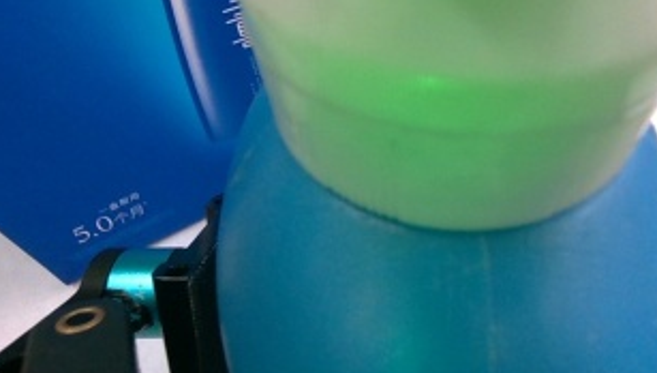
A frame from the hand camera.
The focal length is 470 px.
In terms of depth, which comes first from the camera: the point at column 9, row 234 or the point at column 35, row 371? The point at column 35, row 371 is closest.
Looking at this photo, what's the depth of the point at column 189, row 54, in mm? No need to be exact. 185 mm, roughly.
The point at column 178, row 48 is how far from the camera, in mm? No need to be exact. The point at column 178, row 48 sits about 182 mm away.
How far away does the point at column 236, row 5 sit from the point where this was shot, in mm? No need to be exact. About 181 mm.
